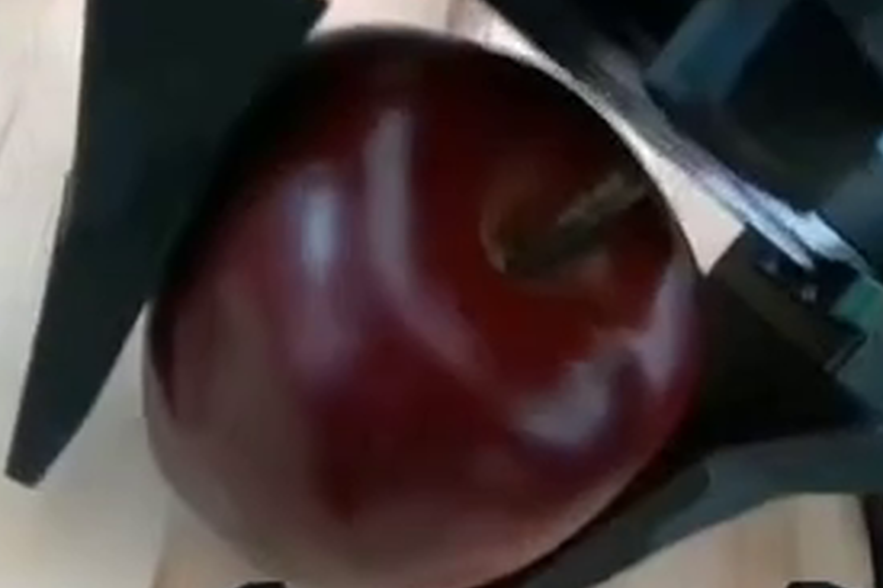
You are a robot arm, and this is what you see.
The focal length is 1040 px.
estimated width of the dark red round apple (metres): 0.056
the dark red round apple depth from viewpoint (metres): 0.106
